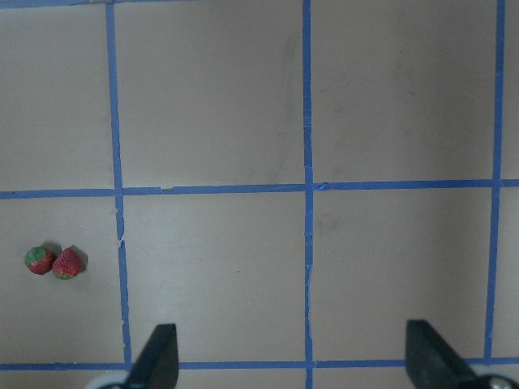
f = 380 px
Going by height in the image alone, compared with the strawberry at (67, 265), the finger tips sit lower.
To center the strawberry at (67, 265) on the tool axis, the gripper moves 25.6 centimetres left and 6.1 centimetres down.
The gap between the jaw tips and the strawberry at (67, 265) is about 40.0 centimetres.
